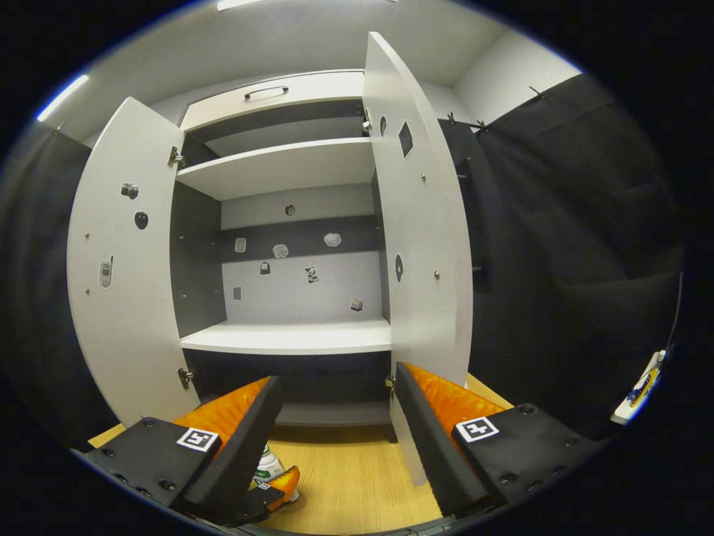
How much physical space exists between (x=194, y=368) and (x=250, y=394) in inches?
20.61

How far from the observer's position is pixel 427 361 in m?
0.224

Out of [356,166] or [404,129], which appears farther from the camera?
[356,166]

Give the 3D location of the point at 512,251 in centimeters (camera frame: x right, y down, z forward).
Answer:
(71.2, -8.9, 91.4)

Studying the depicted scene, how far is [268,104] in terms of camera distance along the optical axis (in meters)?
0.415

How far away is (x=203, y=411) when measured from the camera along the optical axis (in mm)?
81

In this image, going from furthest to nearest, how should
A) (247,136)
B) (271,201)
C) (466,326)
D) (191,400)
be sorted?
(271,201) → (247,136) → (191,400) → (466,326)

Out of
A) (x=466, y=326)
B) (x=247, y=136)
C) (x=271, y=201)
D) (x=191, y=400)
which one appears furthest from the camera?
(x=271, y=201)

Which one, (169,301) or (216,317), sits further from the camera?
(216,317)

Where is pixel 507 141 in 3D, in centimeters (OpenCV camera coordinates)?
(75.5, -69.2, 82.3)

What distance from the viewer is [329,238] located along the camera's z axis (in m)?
0.715

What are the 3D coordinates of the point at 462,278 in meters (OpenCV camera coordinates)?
(0.078, 0.009, 0.165)

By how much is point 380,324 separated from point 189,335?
501mm

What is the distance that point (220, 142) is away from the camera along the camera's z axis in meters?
0.524

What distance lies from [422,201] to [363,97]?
44.2cm

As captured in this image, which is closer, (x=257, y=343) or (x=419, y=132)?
(x=419, y=132)

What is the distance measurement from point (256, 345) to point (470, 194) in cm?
105.2

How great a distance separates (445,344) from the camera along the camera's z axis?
180 mm

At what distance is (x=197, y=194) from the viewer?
52.5 cm

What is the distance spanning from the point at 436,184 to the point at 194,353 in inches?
25.30

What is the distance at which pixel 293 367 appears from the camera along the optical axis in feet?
2.165

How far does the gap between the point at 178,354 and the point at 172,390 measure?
0.335ft

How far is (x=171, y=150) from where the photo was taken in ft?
1.209
